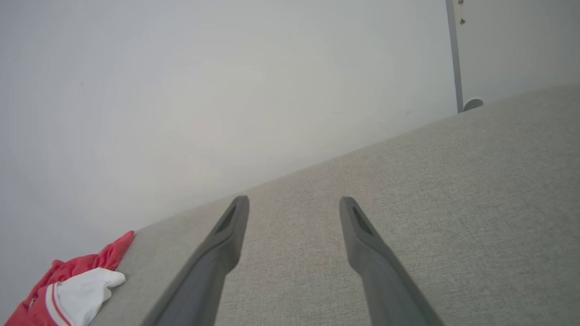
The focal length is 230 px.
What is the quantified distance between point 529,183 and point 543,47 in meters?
0.48

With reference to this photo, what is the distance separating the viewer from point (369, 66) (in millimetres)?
467

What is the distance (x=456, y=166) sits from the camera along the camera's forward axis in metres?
0.26

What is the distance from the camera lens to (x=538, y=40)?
44.4cm

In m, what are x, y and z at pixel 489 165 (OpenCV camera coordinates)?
(0.213, 0.003, 0.240)

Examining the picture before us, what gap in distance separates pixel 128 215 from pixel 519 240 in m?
0.89

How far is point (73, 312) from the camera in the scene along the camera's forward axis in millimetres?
348

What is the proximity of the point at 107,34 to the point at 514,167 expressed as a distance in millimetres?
690

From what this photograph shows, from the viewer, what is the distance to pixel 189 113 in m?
0.54

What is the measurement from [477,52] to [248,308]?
0.62 m

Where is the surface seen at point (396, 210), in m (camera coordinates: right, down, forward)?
(0.113, 0.051, 0.245)

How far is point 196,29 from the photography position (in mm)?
444

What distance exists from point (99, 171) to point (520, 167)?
2.873 ft

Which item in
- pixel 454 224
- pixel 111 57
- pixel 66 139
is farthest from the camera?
pixel 66 139

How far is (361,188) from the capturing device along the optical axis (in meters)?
0.30

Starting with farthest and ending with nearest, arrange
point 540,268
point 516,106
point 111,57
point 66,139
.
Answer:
1. point 66,139
2. point 111,57
3. point 516,106
4. point 540,268

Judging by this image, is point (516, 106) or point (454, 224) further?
point (516, 106)

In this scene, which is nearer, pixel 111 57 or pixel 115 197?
pixel 111 57

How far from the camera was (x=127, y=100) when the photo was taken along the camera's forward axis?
0.53 metres

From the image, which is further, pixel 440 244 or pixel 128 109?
pixel 128 109

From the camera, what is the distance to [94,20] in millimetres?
437

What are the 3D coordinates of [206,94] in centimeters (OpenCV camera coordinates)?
(-18.7, -15.3, 51.2)

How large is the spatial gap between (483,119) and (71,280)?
0.70 metres
